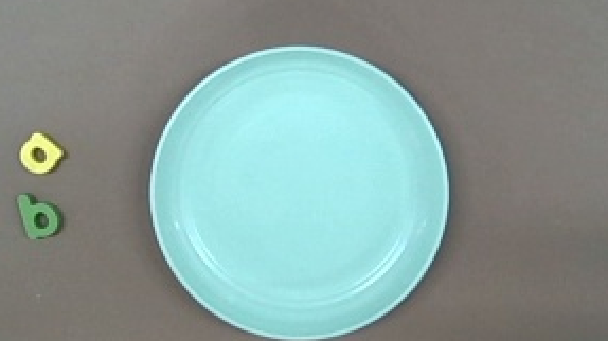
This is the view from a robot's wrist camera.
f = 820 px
(1) depth of the blue plate
(a) 91 mm
(b) 307 mm
(c) 565 mm
(d) 167 mm
Solution: (c)
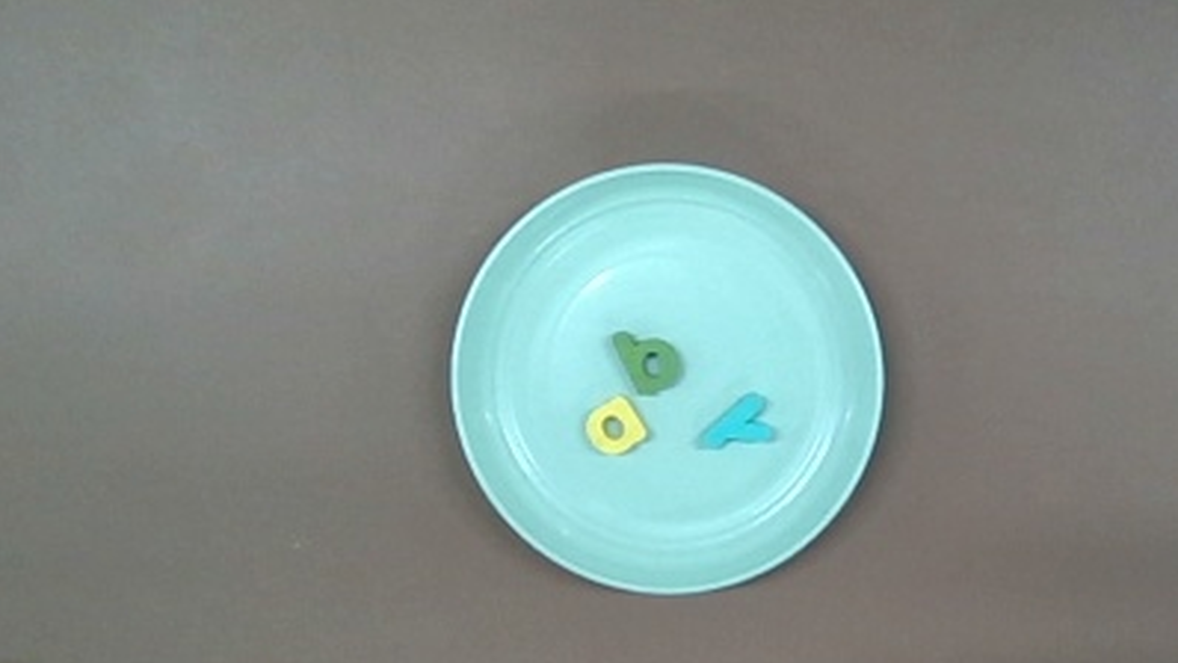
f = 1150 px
(2) depth of the plate at 670,359
(a) 838 mm
(b) 544 mm
Solution: (b)
